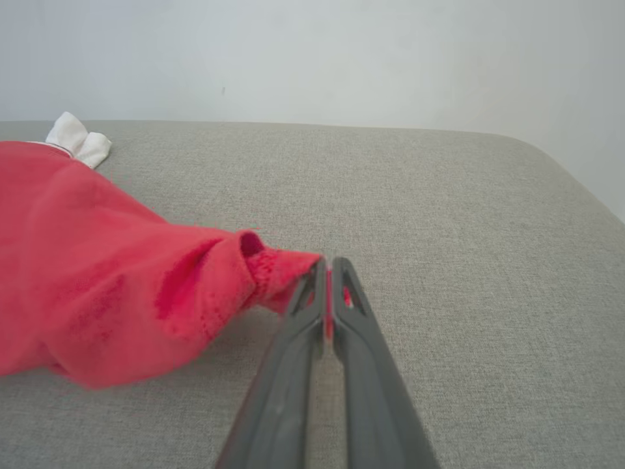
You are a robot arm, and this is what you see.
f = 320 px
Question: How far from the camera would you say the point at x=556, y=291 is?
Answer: 20.3 centimeters

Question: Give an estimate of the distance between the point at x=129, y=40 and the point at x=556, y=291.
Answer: 68.9 centimeters

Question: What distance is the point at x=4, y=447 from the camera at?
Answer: 14.5 centimeters

